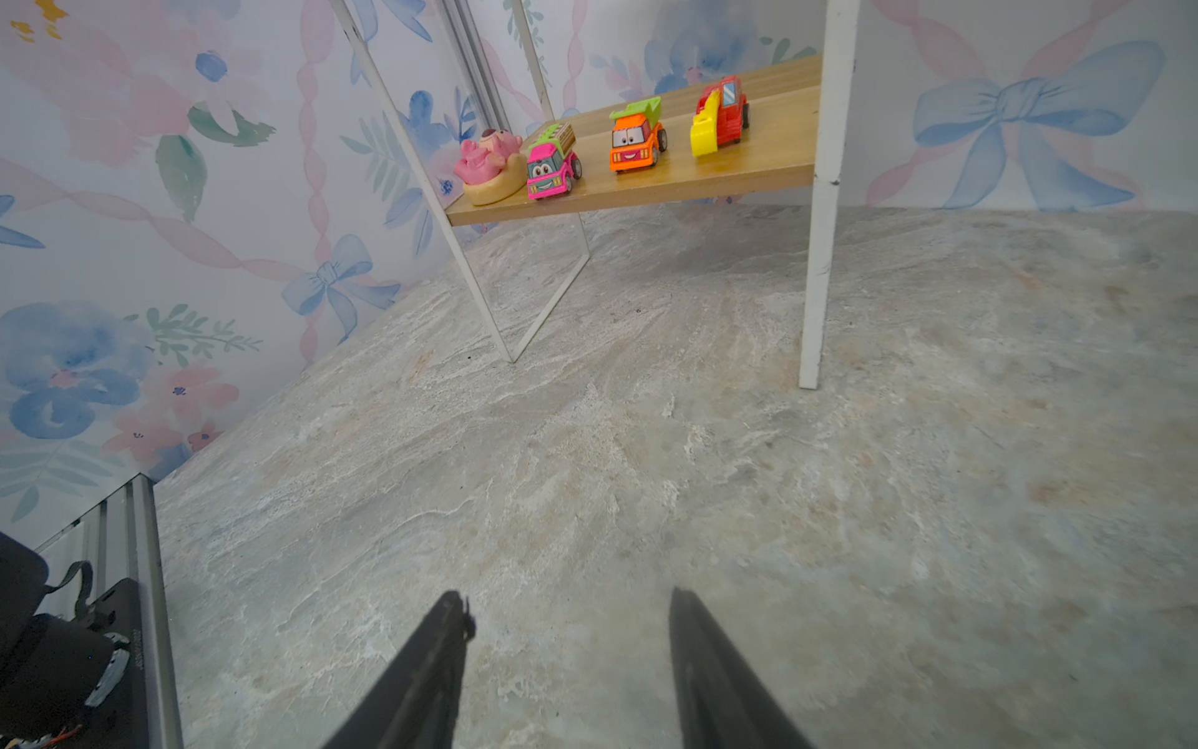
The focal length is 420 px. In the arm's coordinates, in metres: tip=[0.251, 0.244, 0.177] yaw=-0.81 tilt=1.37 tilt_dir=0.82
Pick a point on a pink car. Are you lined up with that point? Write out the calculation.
Pink car: pixel (551, 166)
Going straight down, the gripper lands: below the image
Error right in the image: about 0.001 m
Error up in the image: about 0.262 m
Image right, in the arm's axes = (cos(yaw), sin(yaw)) = (cos(-0.81), sin(-0.81)) = (0.689, -0.724)
Image up, in the arm's axes = (-sin(yaw), cos(yaw)) = (0.724, 0.689)
Move = error right * image right + error up * image up = 0.001 * (0.689, -0.724) + 0.262 * (0.724, 0.689) = (0.190, 0.180) m
New position = tip + move = (0.251, 0.244) + (0.190, 0.180) = (0.441, 0.424) m
Length of the move = sqrt(0.190^2 + 0.180^2) = 0.262 m
Lined up (within 0.02 m)? 0.262 >= 0.02, so no
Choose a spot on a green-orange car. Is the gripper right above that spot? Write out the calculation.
Green-orange car: pixel (637, 138)
Going straight down, the gripper lands: below the image
Error right in the image: about 0.058 m
Error up in the image: about 0.254 m
Image right, in the arm's axes = (cos(yaw), sin(yaw)) = (cos(-0.81), sin(-0.81)) = (0.689, -0.724)
Image up, in the arm's axes = (-sin(yaw), cos(yaw)) = (0.724, 0.689)
Move = error right * image right + error up * image up = 0.058 * (0.689, -0.724) + 0.254 * (0.724, 0.689) = (0.224, 0.133) m
New position = tip + move = (0.251, 0.244) + (0.224, 0.133) = (0.475, 0.377) m
Length of the move = sqrt(0.224^2 + 0.133^2) = 0.261 m
Lined up (within 0.02 m)? 0.261 >= 0.02, so no
